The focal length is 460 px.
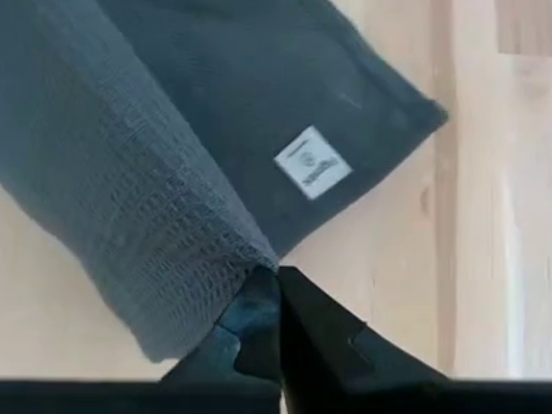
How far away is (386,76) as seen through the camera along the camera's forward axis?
0.877ft

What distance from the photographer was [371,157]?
0.848 ft

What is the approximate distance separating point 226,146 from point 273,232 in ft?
0.170

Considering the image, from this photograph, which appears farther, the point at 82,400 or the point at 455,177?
the point at 455,177

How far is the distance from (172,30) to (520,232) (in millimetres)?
235

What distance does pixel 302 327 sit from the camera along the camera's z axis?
0.078m

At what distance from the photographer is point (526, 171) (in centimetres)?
28.9

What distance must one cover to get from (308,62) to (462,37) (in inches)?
4.04

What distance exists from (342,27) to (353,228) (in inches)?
4.53

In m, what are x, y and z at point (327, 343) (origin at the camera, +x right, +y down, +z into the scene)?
(0.008, 0.021, 0.070)

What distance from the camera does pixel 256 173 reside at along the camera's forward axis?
243 millimetres

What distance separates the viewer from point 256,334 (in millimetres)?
70

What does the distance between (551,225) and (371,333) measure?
0.263 m

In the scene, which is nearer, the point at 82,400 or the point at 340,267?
the point at 82,400

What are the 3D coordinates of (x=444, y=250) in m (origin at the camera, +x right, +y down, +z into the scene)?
(0.097, 0.026, 0.273)

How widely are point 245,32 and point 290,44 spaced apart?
2.6 cm

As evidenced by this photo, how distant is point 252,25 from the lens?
0.254 meters

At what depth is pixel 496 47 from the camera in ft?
0.959

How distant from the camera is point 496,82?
29.0 centimetres

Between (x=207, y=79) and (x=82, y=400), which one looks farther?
(x=207, y=79)

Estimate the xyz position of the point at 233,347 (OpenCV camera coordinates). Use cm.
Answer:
(-0.6, 2.1, 6.6)
